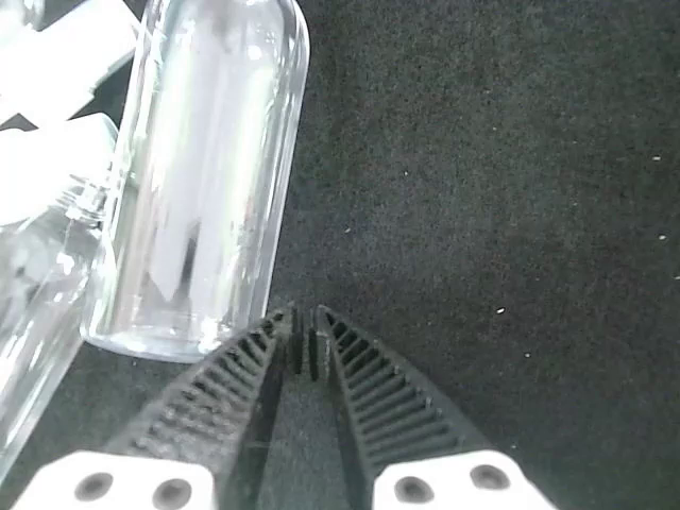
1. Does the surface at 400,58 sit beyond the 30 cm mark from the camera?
nope
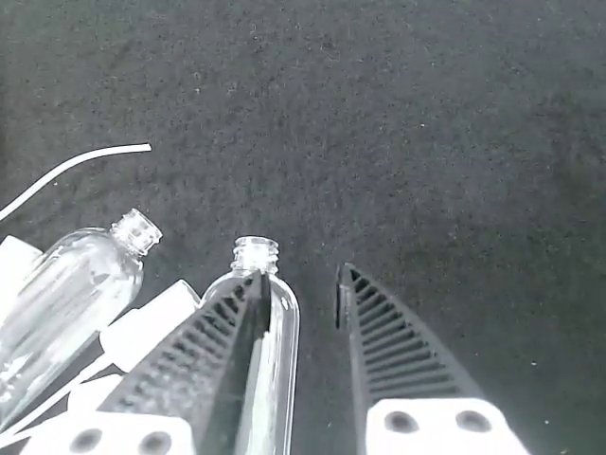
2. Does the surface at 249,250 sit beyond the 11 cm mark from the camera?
yep
